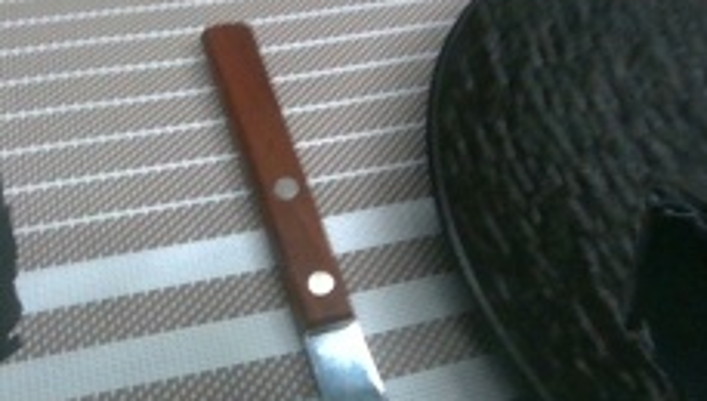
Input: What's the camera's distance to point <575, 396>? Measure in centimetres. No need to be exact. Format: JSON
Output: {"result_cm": 15}
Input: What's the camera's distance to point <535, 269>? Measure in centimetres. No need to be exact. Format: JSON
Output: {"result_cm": 16}
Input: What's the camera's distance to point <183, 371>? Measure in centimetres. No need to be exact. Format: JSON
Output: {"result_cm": 15}
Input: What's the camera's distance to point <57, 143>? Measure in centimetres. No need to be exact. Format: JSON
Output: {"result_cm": 18}
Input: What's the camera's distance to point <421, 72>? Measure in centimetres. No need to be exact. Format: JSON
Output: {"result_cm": 22}
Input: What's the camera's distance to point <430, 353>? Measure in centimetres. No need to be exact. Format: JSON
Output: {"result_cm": 17}
